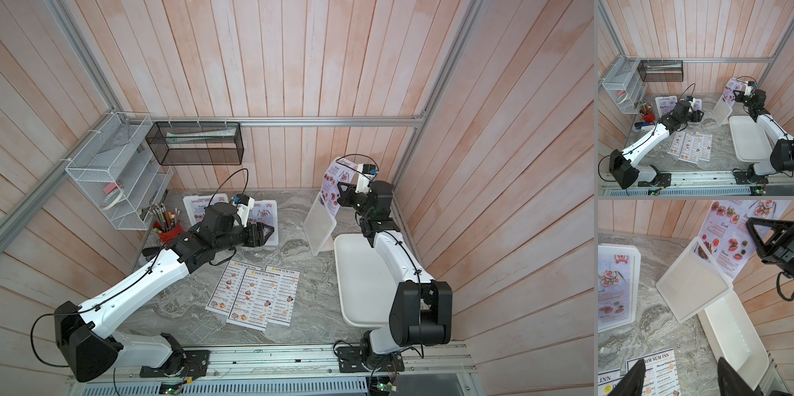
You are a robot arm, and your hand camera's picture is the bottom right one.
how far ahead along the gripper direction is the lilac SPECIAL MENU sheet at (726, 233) Approximately 23.5 cm.
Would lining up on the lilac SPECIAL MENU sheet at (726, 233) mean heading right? yes
